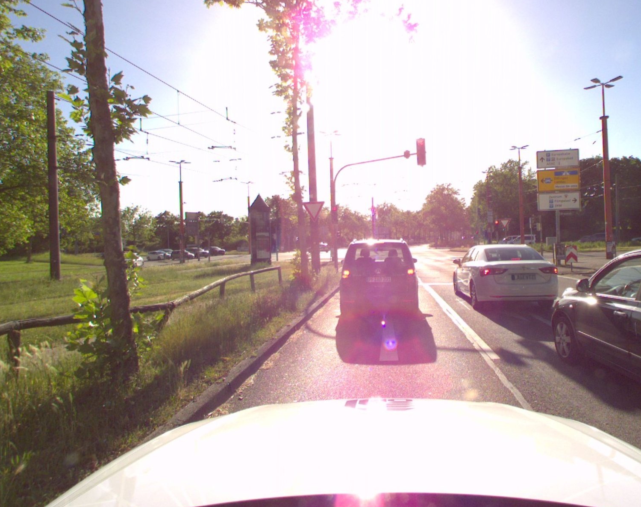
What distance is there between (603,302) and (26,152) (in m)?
32.4

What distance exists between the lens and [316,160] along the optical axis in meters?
15.4

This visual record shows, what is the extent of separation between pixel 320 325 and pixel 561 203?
19.0 metres

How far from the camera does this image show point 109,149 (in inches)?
176

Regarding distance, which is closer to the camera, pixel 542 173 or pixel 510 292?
pixel 510 292

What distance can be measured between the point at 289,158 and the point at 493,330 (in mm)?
8716

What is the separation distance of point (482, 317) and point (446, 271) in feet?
42.0

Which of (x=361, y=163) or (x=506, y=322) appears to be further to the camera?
(x=361, y=163)

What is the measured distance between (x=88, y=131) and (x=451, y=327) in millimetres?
5895

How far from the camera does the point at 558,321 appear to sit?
5116 mm

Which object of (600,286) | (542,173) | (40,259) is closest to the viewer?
(600,286)

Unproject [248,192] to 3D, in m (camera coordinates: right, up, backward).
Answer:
(-12.11, 10.73, -75.36)

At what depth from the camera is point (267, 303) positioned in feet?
29.2

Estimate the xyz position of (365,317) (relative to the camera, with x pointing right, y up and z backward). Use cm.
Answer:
(98, -130, -859)

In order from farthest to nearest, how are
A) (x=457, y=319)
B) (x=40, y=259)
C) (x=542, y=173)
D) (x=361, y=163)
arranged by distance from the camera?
(x=40, y=259) > (x=542, y=173) > (x=361, y=163) > (x=457, y=319)

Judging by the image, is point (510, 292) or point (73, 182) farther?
point (73, 182)

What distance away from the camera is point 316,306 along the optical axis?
9590mm

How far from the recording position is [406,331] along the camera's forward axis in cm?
702

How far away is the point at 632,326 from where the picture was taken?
3522mm

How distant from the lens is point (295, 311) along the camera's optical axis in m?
8.59

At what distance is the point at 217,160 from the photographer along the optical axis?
2400 cm

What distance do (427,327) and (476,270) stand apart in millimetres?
2386

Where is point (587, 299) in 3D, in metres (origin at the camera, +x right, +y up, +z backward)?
(3.05, -0.52, -4.38)
